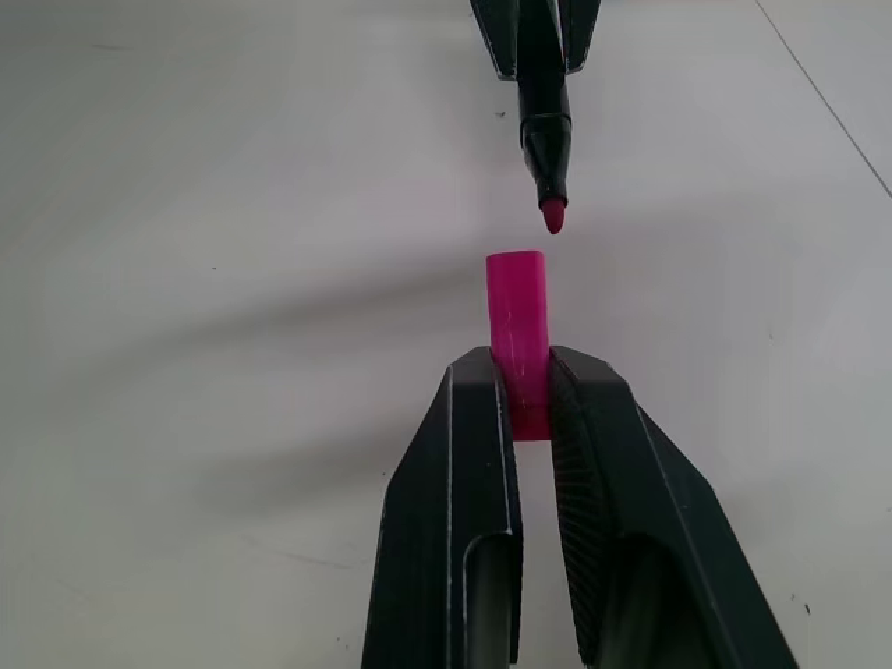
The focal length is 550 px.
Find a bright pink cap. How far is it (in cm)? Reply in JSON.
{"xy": [516, 275], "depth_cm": 9.7}
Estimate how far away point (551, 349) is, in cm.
9.7
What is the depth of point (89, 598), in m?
0.121
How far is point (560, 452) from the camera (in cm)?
8.1
